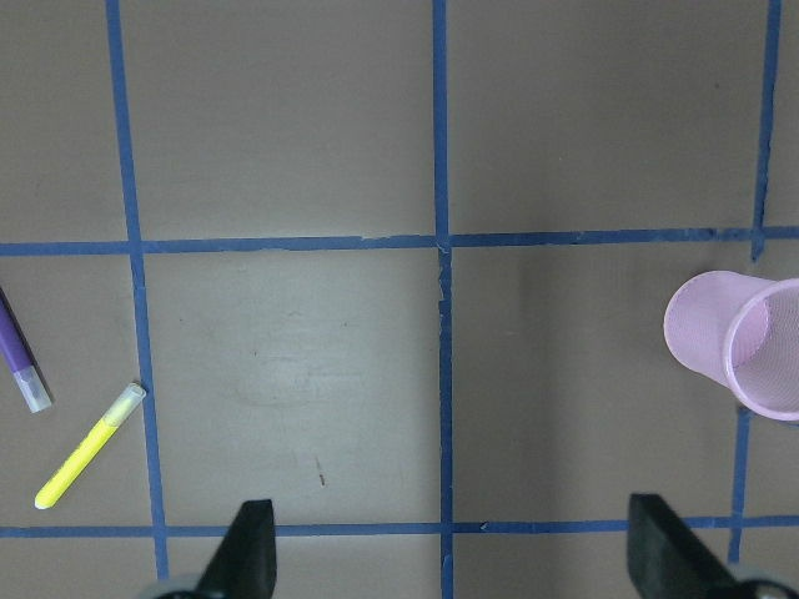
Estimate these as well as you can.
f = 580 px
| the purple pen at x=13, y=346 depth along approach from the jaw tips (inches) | 11.5 |
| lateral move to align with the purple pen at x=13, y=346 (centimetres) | left by 32.2 |
